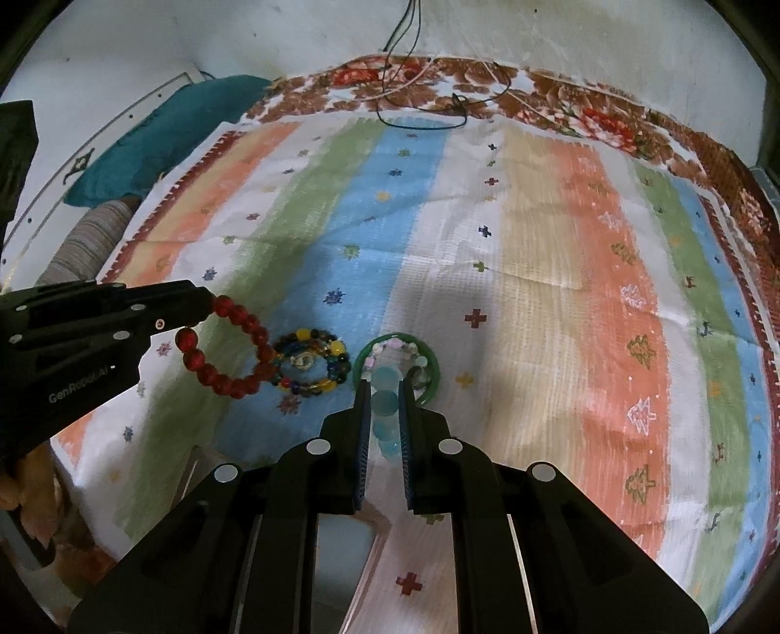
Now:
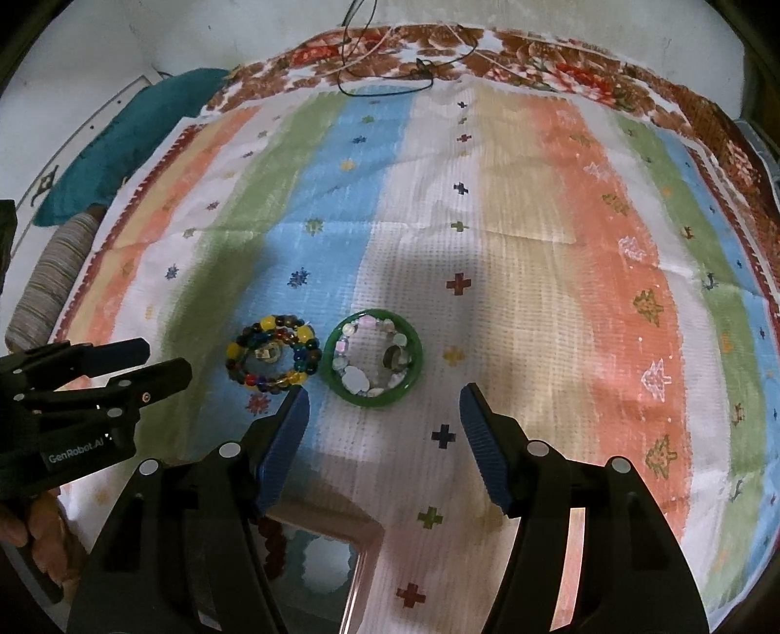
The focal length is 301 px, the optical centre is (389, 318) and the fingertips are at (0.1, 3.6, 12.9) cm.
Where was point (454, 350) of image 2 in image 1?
[466, 376]
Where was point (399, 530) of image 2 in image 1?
[404, 526]
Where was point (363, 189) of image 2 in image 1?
[397, 222]
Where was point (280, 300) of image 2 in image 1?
[315, 315]
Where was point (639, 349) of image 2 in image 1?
[628, 387]
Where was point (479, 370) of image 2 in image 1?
[486, 394]
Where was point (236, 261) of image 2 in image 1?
[274, 274]
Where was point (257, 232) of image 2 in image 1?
[295, 250]
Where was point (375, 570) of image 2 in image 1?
[380, 560]
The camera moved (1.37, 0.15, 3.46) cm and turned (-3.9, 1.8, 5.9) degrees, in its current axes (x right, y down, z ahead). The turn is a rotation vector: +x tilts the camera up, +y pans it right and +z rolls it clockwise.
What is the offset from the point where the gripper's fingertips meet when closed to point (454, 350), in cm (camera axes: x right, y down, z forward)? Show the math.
Same point in image 1: (466, 376)
Lens distortion: small
Without the rotation = (466, 376) rotated by (3.9, -1.8, -5.9) degrees = (460, 347)
Parallax in x = 460 - 454 = 6 px, too small to triangulate
Estimated depth ≈ 20.9 cm
Right of the camera = (x - centre x) * depth / focal length = (454 - 389) * 20.9 / 301 = 4.5 cm
Down from the camera = (y - centre y) * depth / focal length = (350 - 318) * 20.9 / 301 = 2.2 cm
Offset = (right, down, depth) - fingertips = (4.5, 2.2, 20.9) - (0.1, 3.6, 12.9) = (4.4, -1.4, 8.0) cm
Between the fingers? no
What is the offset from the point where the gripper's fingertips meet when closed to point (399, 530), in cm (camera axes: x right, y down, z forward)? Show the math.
Same point in image 1: (404, 526)
Lens distortion: large, but it mostly cancels out here
Without the rotation = (404, 526) rotated by (3.9, -1.8, -5.9) degrees = (413, 495)
Parallax in y = 495 - 530 = -35 px
Pixels from centre = 495 - 318 = 177 px
Depth = (focal length * move down - pixels from centre * move ahead) / parallax = (301 * 0.15 - 177 * 3.46) / (-35) = (45.15 - 612.42) / (-35) = -567.27 / (-35) = 16.2 cm
Right of the camera ≈ 0.6 cm
Down from the camera ≈ 13.9 cm
Offset = (right, down, depth) - fingertips = (0.6, 13.9, 16.2) - (0.1, 3.6, 12.9) = (0.5, 10.3, 3.3) cm
Between the fingers? no
